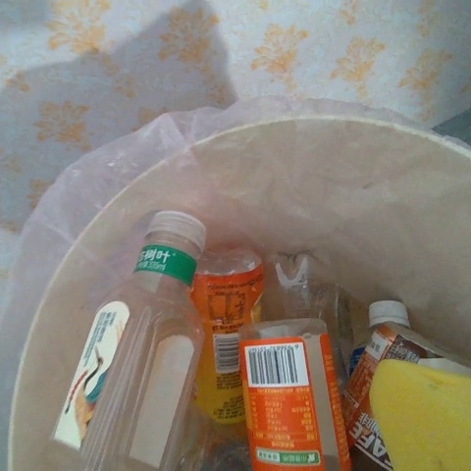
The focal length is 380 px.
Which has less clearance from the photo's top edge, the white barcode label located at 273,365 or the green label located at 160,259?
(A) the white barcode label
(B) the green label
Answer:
B
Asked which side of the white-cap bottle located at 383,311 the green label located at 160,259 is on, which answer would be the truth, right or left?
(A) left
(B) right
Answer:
A
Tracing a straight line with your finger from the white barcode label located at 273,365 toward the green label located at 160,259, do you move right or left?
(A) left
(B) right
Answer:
A
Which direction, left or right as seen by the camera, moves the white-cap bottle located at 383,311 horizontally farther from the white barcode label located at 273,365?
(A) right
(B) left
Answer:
A
